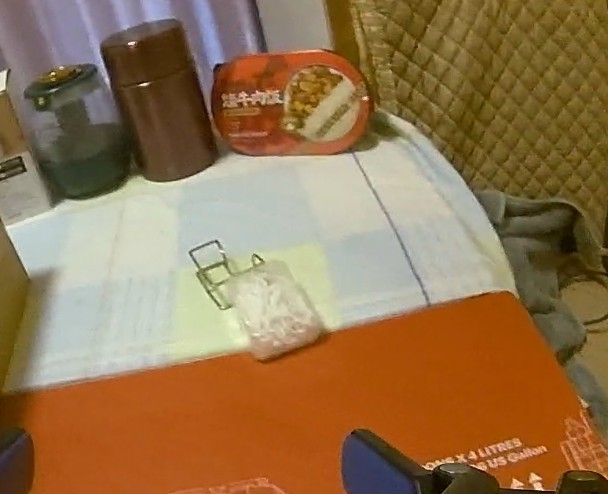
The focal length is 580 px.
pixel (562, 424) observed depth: 37.8 centimetres
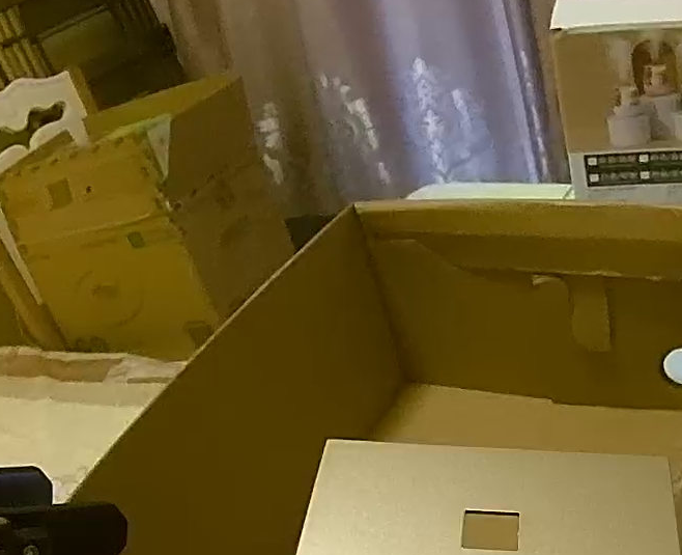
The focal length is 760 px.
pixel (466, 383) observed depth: 46.8 centimetres
